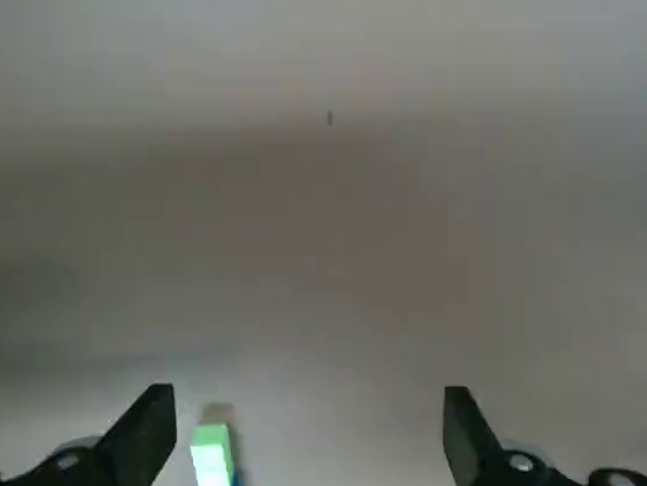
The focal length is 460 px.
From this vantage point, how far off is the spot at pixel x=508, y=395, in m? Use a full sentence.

The estimated depth of the spot at pixel x=508, y=395 from the camera is 0.308 metres.

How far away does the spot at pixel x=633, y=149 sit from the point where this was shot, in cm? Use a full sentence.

Relative to the camera, the spot at pixel x=633, y=149 sits at a depth of 25.1 centimetres.

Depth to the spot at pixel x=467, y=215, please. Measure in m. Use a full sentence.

The spot at pixel x=467, y=215 has a depth from the camera of 0.262 metres.

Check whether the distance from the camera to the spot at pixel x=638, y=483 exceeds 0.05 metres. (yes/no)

Yes

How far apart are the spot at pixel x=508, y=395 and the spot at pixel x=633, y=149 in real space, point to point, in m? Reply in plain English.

Straight-line distance, the spot at pixel x=508, y=395 to the spot at pixel x=633, y=149: 0.174 metres.

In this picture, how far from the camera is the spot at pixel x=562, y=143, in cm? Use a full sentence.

The distance from the camera to the spot at pixel x=562, y=143 is 24.8 centimetres.

